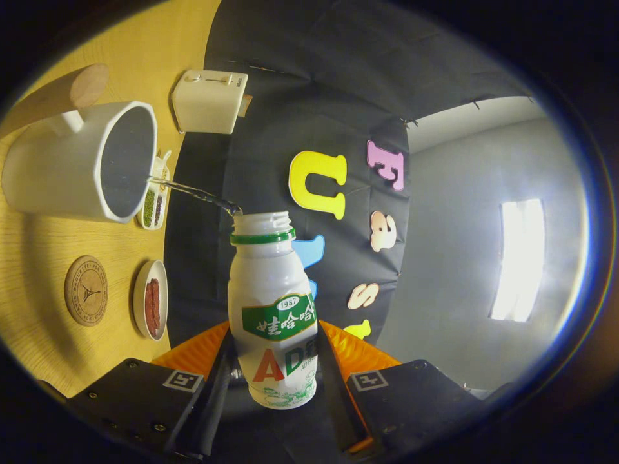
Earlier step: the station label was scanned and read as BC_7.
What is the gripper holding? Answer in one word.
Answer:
Bottle
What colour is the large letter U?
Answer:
Yellow
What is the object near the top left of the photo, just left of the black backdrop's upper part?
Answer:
It is a cream-coloured toaster.
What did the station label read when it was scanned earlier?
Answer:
The station label read BC_7.
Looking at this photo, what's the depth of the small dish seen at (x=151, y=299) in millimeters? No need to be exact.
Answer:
305
